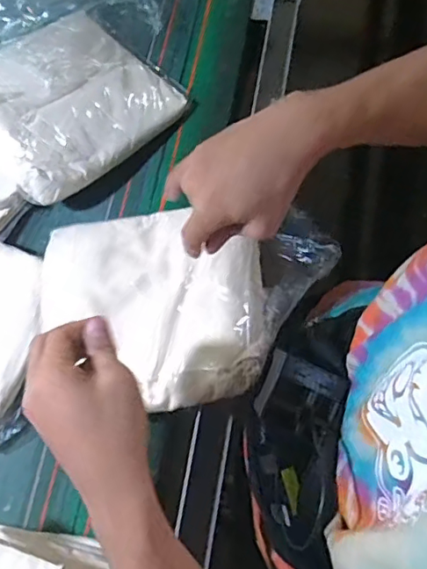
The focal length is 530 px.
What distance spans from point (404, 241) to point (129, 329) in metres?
1.066

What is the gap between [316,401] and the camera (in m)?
0.441

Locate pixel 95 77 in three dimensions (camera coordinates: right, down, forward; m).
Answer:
(-0.142, -0.248, 0.597)

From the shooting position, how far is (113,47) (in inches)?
24.73

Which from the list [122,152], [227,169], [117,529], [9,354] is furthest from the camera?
[122,152]

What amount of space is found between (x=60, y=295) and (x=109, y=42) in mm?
327

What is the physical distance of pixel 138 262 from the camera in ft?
1.850

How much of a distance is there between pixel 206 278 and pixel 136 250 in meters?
0.089

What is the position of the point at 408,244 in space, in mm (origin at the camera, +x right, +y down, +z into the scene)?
(511, -113, 1422)

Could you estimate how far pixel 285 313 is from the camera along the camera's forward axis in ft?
1.740

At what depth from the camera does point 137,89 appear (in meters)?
0.624

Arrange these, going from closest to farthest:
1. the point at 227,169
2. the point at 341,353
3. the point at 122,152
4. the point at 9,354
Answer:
1. the point at 227,169
2. the point at 341,353
3. the point at 9,354
4. the point at 122,152

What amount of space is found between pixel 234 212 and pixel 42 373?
0.170 meters

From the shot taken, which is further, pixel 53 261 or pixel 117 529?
pixel 53 261

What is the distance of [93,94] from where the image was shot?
59.5 centimetres

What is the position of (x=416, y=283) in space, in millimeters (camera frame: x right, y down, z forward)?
(151, -4, 409)

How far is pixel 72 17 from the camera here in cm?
64.1

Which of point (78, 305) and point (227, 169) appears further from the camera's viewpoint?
point (78, 305)

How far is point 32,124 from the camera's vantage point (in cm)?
55.9

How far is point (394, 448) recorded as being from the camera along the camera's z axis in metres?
0.374

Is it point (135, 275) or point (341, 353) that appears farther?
point (135, 275)

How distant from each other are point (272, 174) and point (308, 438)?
210mm

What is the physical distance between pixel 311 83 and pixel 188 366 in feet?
4.590
